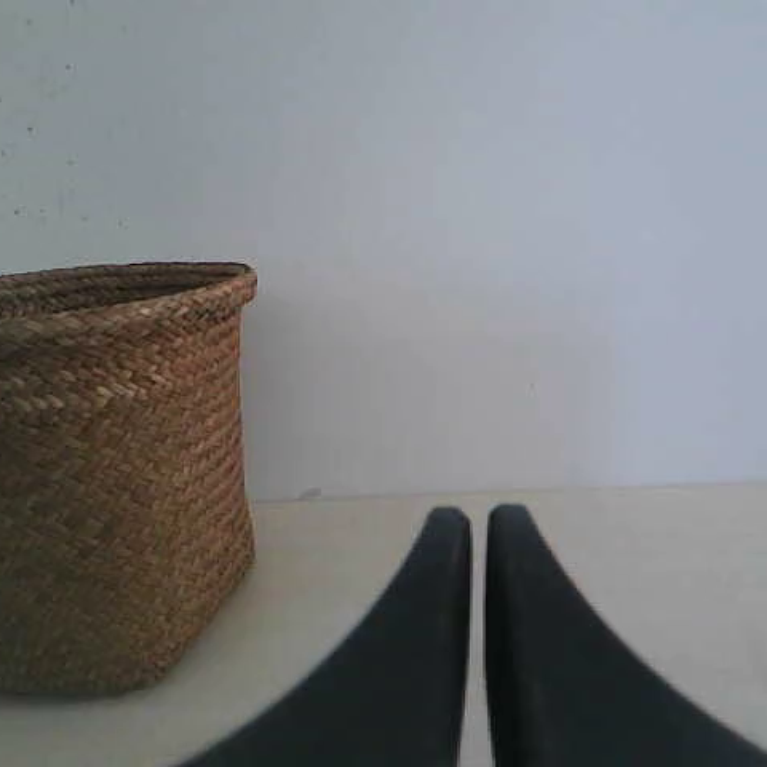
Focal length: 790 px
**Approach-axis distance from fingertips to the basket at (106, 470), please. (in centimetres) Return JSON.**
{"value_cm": 30.4}

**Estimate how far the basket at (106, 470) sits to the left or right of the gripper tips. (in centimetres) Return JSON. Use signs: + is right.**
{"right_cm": -21.3}

